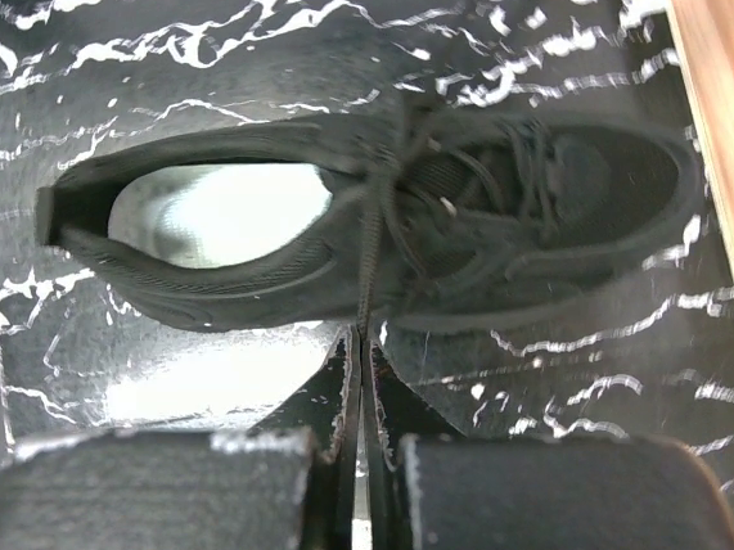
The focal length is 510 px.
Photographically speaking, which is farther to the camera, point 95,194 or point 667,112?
point 667,112

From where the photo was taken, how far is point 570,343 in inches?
10.71

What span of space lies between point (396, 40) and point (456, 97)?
0.154 ft

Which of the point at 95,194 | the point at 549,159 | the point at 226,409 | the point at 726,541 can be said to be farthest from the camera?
the point at 226,409

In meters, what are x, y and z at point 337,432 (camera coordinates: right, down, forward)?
(-0.005, 0.026, 0.084)

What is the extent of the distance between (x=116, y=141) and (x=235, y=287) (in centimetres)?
15.4

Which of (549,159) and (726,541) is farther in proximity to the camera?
(549,159)

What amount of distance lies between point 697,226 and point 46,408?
0.37 meters

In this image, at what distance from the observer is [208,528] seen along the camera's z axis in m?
0.03

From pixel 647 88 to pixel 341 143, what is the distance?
0.687 feet

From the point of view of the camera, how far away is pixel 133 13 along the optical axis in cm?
28.7

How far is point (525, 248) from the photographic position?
200mm

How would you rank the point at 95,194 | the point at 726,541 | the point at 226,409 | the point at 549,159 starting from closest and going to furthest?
the point at 726,541 → the point at 95,194 → the point at 549,159 → the point at 226,409

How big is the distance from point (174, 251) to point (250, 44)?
0.14 metres

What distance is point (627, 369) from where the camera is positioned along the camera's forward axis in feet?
0.89

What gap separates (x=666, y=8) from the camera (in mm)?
283

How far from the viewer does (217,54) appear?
285 mm

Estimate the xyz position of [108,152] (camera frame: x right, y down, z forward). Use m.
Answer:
(-0.145, -0.069, 0.281)

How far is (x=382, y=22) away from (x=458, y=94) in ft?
0.20

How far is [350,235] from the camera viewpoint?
6.86 inches

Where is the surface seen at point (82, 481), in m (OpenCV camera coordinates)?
(-0.018, 0.013, 0.032)

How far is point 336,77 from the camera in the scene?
0.28 meters

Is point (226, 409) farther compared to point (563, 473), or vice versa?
point (226, 409)
